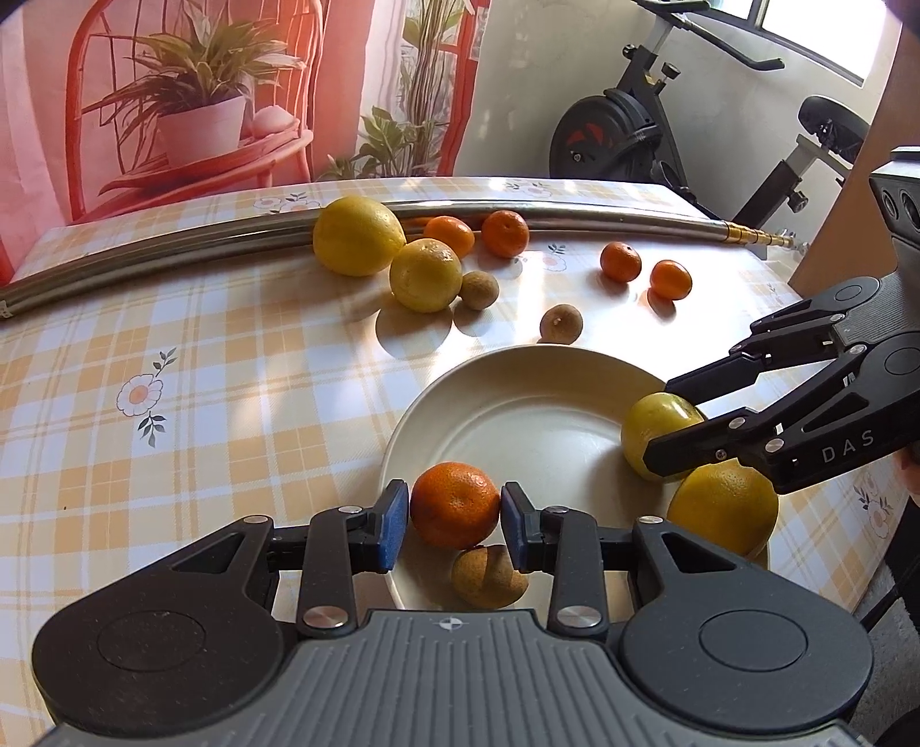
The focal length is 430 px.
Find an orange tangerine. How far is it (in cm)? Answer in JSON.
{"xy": [455, 495], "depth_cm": 14.4}
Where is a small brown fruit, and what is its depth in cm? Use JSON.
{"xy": [489, 578], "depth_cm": 13.6}
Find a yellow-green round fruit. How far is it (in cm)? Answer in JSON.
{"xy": [656, 428], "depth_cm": 19.1}
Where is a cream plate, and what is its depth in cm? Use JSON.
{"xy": [518, 359], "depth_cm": 22.6}
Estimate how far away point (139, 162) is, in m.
0.390
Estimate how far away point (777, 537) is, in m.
0.200
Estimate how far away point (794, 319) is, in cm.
17.9
